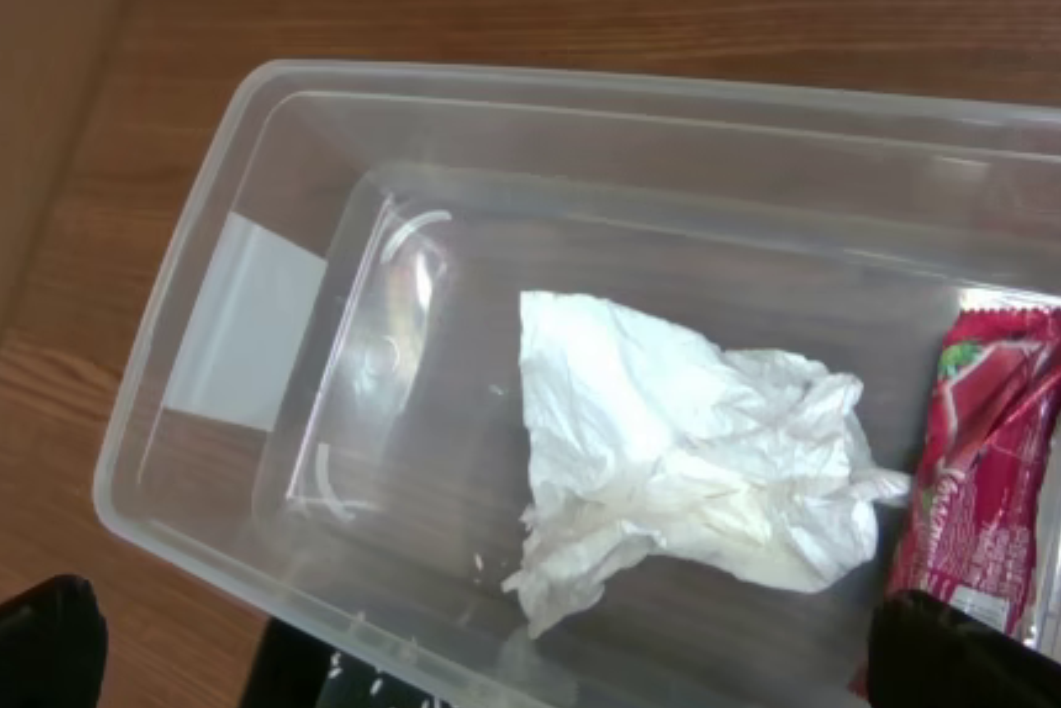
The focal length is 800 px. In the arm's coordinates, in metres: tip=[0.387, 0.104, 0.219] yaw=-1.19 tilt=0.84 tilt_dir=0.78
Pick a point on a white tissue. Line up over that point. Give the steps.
White tissue: pixel (699, 462)
Spot straight below the gripper: (728, 599)
Offset right in the image ~ -0.001 m
Offset up in the image ~ 0.045 m
Image right, in the arm's axes = (cos(yaw), sin(yaw)) = (cos(-1.19), sin(-1.19)) = (0.372, -0.928)
Image up, in the arm's axes = (-sin(yaw), cos(yaw)) = (0.928, 0.372)
Move = offset right * image right + offset up * image up = -0.001 * (0.372, -0.928) + 0.045 * (0.928, 0.372) = (0.041, 0.018) m
New position = tip + move = (0.387, 0.104) + (0.041, 0.018) = (0.428, 0.122) m
Length of the move = sqrt(0.041**2 + 0.018**2) = 0.045 m
Already lined up (within 0.02 m)? 0.045 >= 0.02, so no
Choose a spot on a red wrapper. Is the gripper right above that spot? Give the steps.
Red wrapper: pixel (1012, 356)
Spot straight below the gripper: (728, 599)
Offset right in the image ~ 0.097 m
Offset up in the image ~ 0.075 m
Image right, in the arm's axes = (cos(yaw), sin(yaw)) = (cos(-1.19), sin(-1.19)) = (0.372, -0.928)
Image up, in the arm's axes = (-sin(yaw), cos(yaw)) = (0.928, 0.372)
Move = offset right * image right + offset up * image up = 0.097 * (0.372, -0.928) + 0.075 * (0.928, 0.372) = (0.106, -0.062) m
New position = tip + move = (0.387, 0.104) + (0.106, -0.062) = (0.493, 0.042) m
Length of the move = sqrt(0.106**2 + (-0.062)**2) = 0.123 m
Lined up (within 0.02 m)? 0.123 >= 0.02, so no
